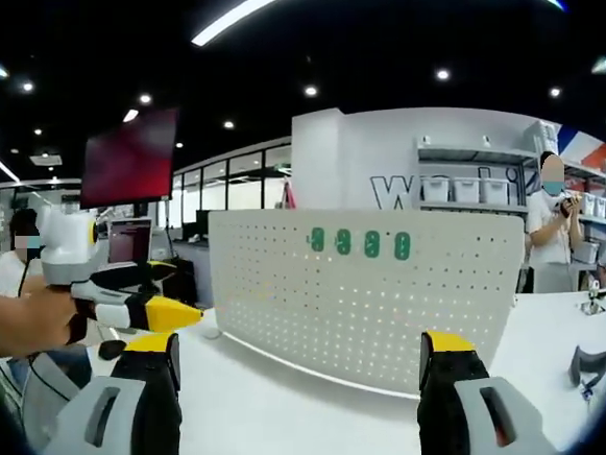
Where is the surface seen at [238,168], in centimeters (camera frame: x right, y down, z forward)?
(-139.1, -128.0, 451.2)

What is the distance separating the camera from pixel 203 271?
2.329 metres

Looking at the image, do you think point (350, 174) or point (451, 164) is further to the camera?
point (350, 174)

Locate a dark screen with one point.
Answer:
(129, 161)

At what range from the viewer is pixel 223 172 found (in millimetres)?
4742

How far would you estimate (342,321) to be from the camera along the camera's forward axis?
390mm

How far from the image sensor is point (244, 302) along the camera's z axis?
526 millimetres

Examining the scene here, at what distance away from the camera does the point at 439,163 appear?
87.04 inches

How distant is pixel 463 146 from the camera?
162.2cm

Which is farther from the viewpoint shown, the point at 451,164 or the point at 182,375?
the point at 451,164

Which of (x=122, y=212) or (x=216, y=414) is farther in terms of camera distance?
(x=122, y=212)

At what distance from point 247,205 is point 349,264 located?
4206 mm

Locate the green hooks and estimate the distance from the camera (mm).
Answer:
[343, 242], 383 mm

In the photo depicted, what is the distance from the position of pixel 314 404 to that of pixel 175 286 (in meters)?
2.534

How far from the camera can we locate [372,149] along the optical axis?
2660 millimetres

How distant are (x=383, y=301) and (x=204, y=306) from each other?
8.342 feet

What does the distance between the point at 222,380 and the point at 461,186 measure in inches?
88.86

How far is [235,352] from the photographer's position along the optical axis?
503mm

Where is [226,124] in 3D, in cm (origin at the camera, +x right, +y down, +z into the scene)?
(-120.6, -164.9, 310.5)
